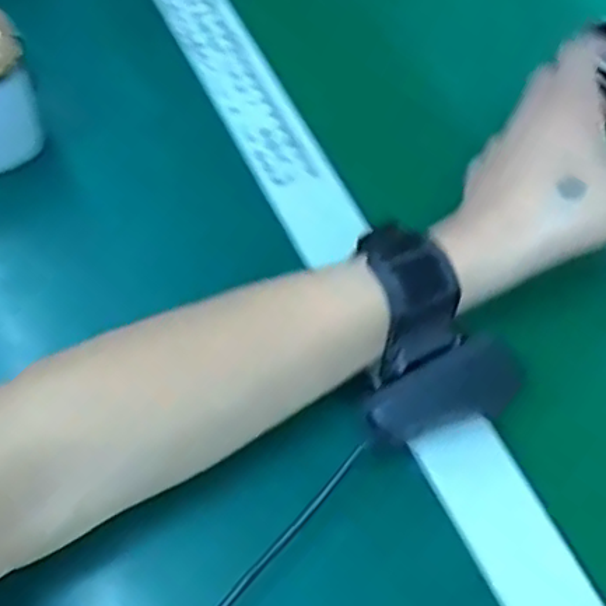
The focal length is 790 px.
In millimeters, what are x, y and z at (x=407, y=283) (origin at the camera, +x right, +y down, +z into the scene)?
(45, -9, 344)

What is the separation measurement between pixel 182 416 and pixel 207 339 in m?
0.03

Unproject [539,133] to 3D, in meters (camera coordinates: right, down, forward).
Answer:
(0.116, -0.083, 0.393)

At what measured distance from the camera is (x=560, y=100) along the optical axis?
1.327ft

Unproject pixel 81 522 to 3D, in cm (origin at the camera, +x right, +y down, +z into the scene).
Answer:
(-8.4, 8.3, 29.9)

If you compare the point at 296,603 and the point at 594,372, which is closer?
the point at 296,603

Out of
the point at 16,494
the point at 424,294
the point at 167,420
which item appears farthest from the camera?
the point at 424,294

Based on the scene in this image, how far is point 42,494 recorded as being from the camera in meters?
0.28

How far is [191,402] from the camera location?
0.31m

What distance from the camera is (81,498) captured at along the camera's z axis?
0.29 meters

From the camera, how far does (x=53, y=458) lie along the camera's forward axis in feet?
0.91

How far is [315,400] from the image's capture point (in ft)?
1.17

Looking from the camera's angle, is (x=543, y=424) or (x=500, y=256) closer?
(x=500, y=256)

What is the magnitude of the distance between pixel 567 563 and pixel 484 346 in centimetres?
10.9

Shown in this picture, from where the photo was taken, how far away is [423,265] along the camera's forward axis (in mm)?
343

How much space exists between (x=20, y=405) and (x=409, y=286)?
16.6 centimetres

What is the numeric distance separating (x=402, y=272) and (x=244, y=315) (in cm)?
7.3

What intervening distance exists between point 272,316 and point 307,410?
0.06 m

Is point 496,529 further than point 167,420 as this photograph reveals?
Yes

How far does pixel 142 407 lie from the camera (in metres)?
0.30

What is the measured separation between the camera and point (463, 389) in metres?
0.36

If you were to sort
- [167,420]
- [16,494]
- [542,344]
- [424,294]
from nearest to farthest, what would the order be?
[16,494] → [167,420] → [424,294] → [542,344]

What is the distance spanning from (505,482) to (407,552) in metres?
0.06
